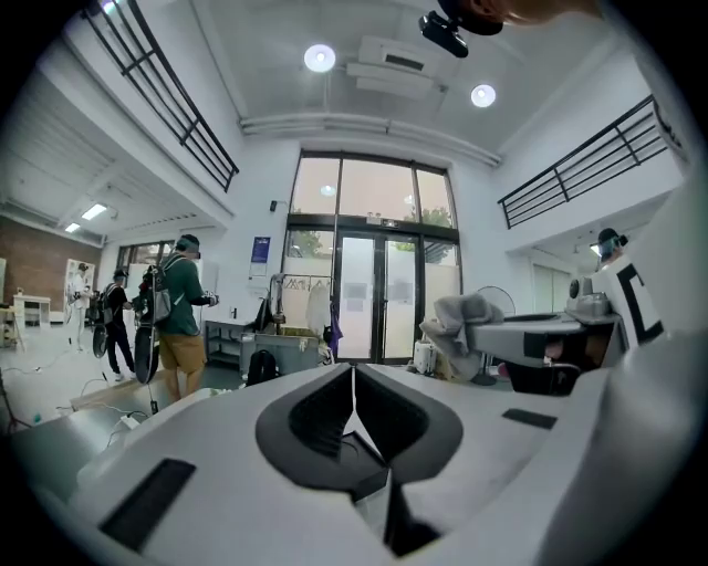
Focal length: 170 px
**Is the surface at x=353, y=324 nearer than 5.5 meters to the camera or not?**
yes

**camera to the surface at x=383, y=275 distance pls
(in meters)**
It's roughly 2.967 meters from the lens.

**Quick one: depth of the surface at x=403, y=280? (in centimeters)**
Looks like 298.7 centimeters.

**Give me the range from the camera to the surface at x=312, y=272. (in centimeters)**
286.4 centimeters or so.

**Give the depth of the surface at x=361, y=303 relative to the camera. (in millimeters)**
Depth: 2886 millimeters.

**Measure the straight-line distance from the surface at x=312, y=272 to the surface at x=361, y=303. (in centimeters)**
Somewhere around 100.1 centimeters.

